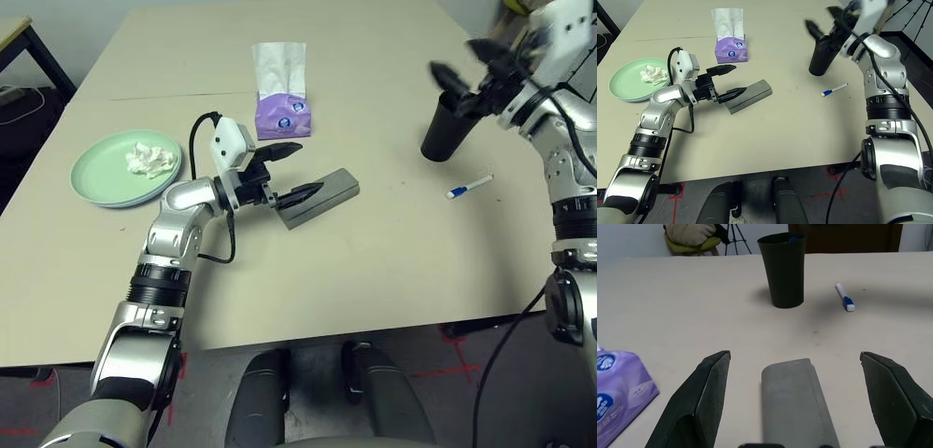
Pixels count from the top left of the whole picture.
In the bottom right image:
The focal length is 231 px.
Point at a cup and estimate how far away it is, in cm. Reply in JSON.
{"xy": [783, 268], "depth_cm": 37.0}
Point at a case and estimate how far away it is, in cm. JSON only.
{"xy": [796, 401], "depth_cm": 20.4}
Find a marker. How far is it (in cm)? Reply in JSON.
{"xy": [843, 296], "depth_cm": 41.0}
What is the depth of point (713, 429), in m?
0.090
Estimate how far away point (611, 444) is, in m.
0.223
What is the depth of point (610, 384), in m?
0.220
